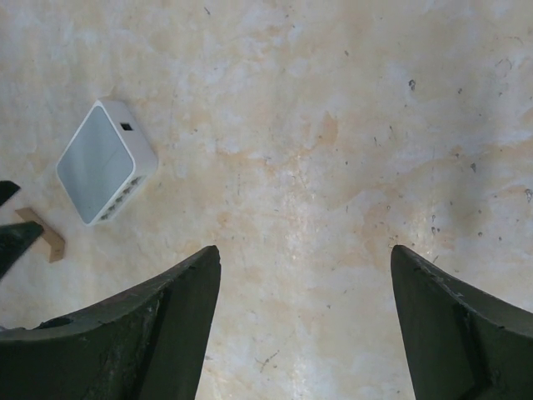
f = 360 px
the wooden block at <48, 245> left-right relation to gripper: left
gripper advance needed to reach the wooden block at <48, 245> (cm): 13
